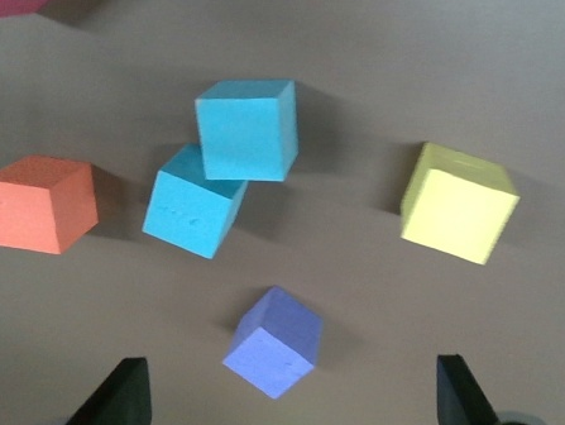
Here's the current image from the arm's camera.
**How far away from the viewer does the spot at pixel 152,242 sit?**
About 478 millimetres.

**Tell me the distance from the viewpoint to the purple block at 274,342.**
About 424 millimetres.

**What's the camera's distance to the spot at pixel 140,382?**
About 150 millimetres.

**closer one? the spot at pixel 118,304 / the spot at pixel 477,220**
The spot at pixel 477,220.

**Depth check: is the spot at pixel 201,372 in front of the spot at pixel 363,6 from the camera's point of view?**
No.

